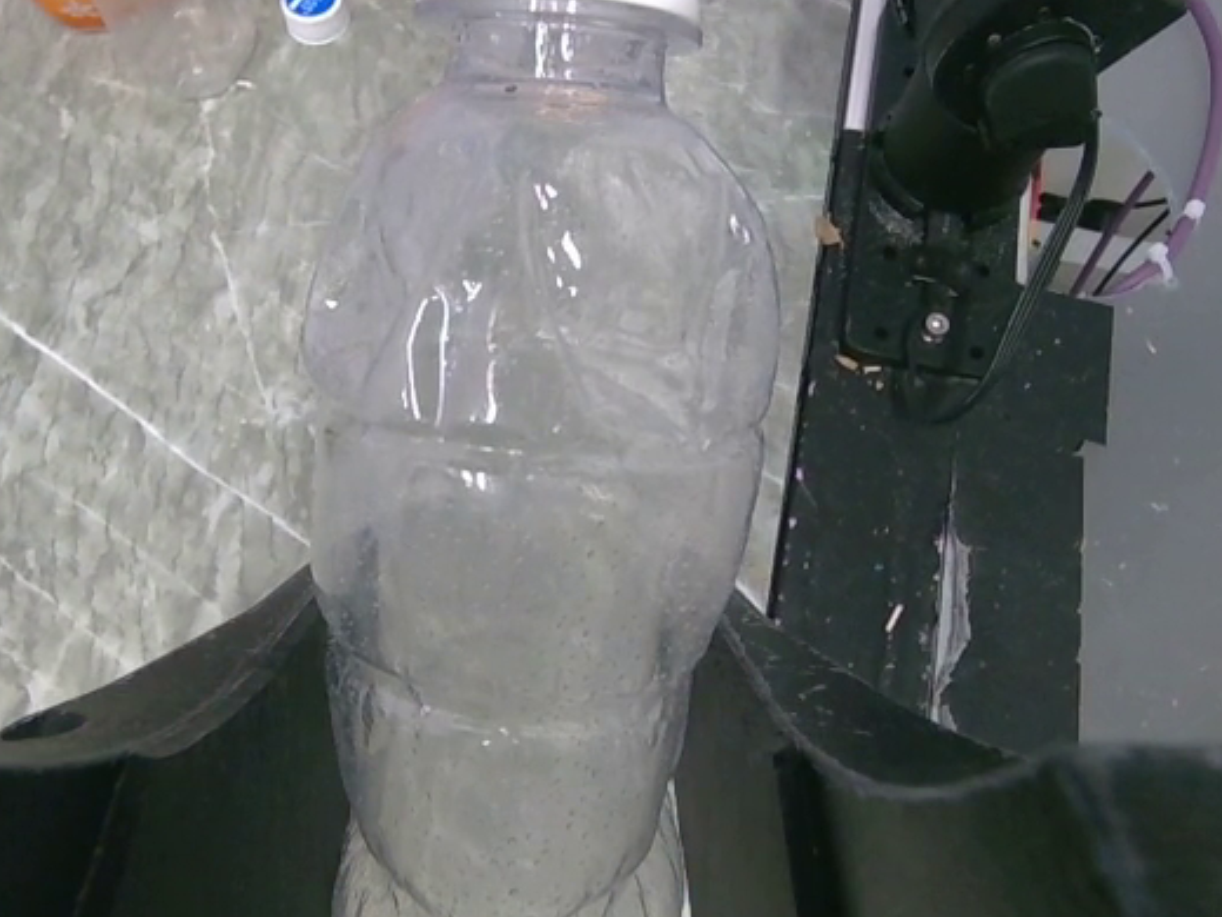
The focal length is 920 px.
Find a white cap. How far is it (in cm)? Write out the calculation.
Location: (313, 3)
Edge pixels: (283, 9), (346, 9)
Apparent span = 346 − 283 = 63 px
Actual span ≈ 3.0 cm
Distance = focal length × actual span ÷ apparent span = 920 × 3.0 ÷ 63 = 43.8 cm
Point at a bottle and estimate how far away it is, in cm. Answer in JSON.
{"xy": [544, 309], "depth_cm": 8.3}
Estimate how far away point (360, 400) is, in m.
0.09
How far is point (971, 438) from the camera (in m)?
0.37
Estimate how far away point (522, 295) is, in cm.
8.3
